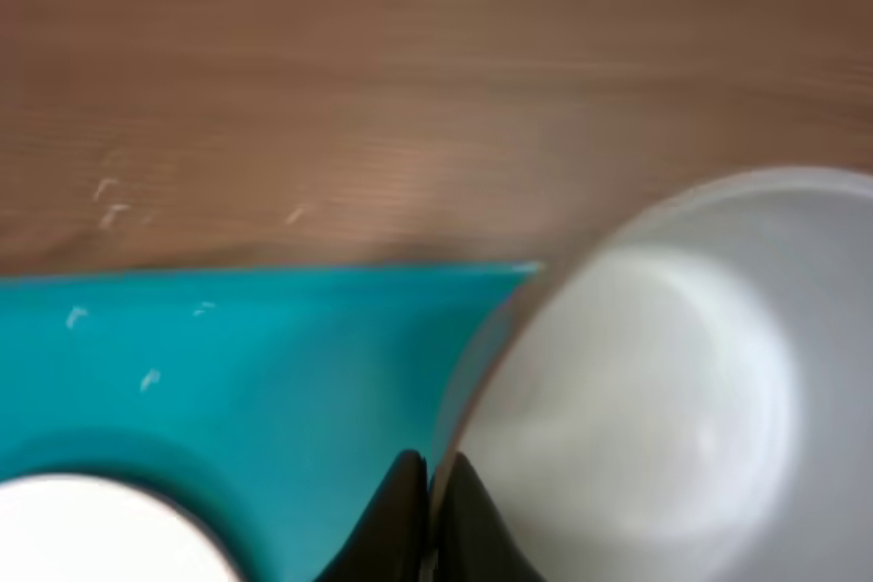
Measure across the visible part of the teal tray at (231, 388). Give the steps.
True size: about 13.7 cm
Opposite edges: (222, 272), (227, 547)
Apparent size = sqrt((227 - 222)^2 + (547 - 272)^2) = 275 px
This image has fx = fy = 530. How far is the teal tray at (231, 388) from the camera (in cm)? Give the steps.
Distance = focal length * true size / apparent size = 530 * 13.7 / 275 = 26.4 cm
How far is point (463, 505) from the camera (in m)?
0.072
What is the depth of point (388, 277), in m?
0.259
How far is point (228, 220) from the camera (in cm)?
26.3
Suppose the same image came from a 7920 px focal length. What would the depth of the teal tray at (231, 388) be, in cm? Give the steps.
Distance = focal length * true size / apparent size = 7920 * 13.7 / 275 = 394.6 cm
